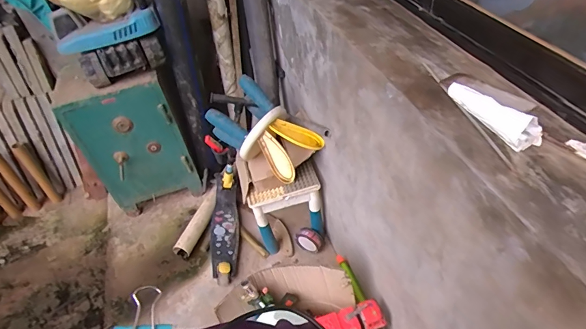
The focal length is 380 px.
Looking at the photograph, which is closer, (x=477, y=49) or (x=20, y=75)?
(x=477, y=49)

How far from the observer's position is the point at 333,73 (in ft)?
3.52

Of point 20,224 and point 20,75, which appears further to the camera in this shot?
point 20,224

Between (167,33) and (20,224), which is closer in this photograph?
(167,33)

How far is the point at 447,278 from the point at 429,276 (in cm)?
7.3

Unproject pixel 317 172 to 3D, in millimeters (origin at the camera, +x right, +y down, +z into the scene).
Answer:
(93, 29, 1431)

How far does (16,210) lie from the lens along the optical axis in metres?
1.97

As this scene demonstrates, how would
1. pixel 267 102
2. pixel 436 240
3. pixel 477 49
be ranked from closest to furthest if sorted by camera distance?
pixel 436 240 < pixel 477 49 < pixel 267 102

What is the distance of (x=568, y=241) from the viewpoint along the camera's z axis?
0.48 metres

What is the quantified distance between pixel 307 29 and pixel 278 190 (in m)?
0.58

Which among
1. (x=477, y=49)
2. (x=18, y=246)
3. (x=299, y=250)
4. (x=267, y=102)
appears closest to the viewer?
(x=477, y=49)

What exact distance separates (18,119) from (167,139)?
67.8 cm

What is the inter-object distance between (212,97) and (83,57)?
498 millimetres

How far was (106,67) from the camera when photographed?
1.39 metres

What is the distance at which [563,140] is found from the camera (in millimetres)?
592

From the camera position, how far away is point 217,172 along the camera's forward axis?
5.984 ft

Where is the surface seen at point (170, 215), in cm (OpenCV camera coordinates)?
(-61.0, 25.3, 189.8)

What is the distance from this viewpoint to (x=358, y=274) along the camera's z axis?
1358mm

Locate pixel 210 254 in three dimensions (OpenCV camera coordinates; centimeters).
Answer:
(-35.8, 38.7, 164.4)

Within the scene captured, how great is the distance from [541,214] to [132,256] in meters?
1.74

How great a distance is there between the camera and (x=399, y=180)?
82.8 cm

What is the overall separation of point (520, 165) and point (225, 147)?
1.31 meters

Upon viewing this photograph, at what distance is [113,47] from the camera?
141.2cm
